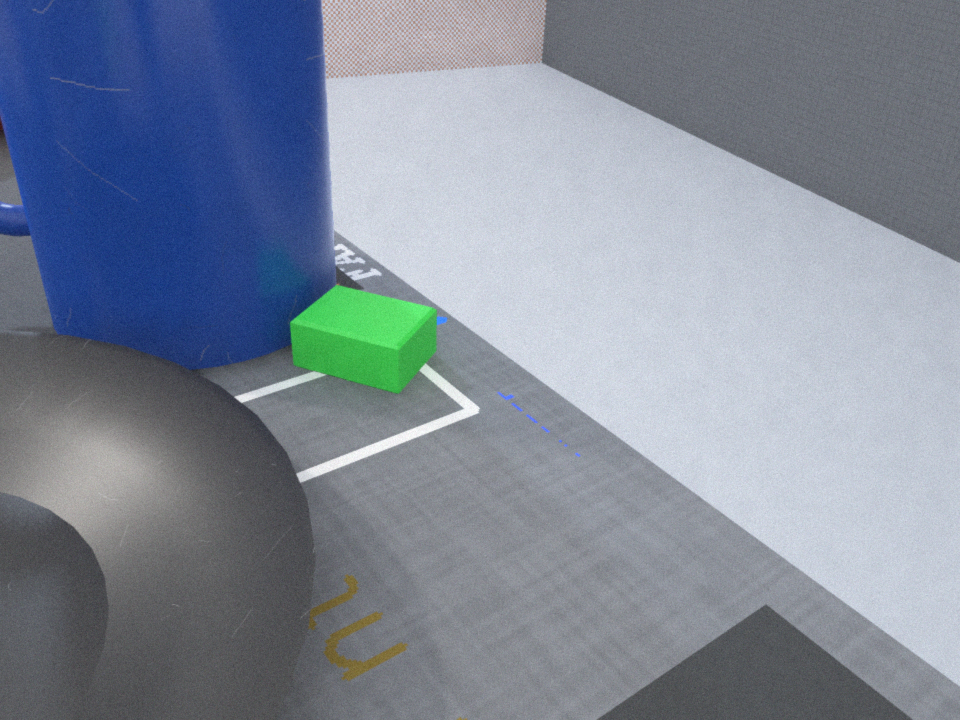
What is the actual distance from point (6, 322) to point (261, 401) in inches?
3.65

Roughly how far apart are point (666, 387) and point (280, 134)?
1.608 metres

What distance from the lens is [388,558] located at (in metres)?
0.192

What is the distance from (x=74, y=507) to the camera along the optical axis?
19.4cm

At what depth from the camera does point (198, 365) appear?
0.816ft

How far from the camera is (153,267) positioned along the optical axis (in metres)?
0.231

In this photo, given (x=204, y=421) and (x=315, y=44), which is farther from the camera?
(x=315, y=44)

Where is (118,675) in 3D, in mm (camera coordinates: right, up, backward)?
(-65, -57, -156)

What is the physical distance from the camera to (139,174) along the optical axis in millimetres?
217

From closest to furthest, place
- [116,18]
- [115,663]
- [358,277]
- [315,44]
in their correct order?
[115,663], [116,18], [315,44], [358,277]

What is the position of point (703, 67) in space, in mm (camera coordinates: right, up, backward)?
(814, 1065, -3132)

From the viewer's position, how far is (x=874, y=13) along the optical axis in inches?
96.53

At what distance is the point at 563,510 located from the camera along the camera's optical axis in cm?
20.8

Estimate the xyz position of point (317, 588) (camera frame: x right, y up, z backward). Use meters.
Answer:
(-0.035, -0.049, -0.183)

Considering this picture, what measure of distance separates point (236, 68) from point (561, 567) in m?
0.144

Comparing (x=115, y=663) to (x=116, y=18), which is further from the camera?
(x=116, y=18)

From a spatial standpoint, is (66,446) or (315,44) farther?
(315,44)

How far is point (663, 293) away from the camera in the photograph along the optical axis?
6.999 feet

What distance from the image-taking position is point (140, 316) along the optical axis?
23.9 centimetres

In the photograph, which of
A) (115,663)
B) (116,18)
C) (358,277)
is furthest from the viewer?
(358,277)

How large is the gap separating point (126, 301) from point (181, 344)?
0.74 inches

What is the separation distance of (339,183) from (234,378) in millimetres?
2514
